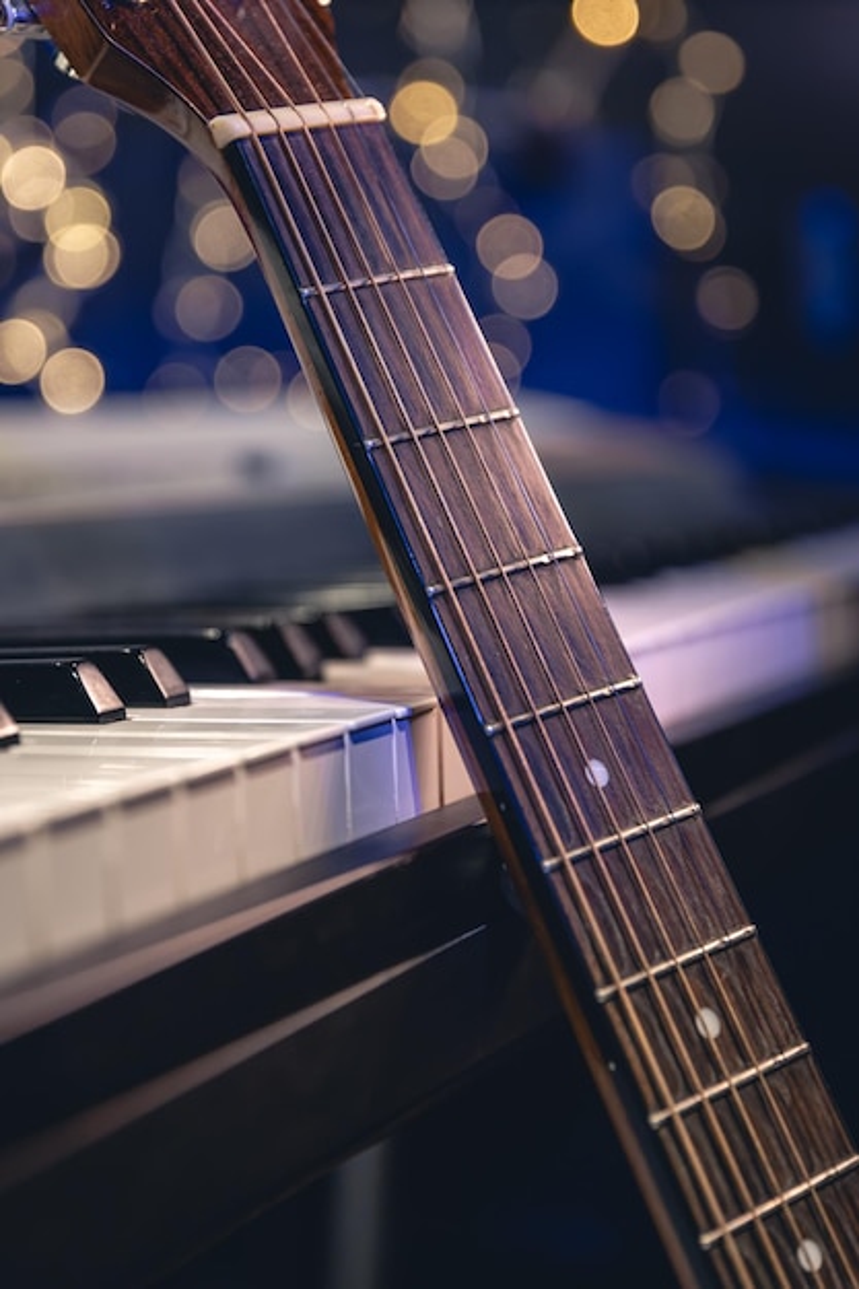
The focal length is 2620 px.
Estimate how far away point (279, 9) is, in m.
0.681
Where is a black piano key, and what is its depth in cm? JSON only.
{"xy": [215, 655], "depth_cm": 69.7}
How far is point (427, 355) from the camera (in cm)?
65.9
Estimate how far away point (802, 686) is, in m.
0.877
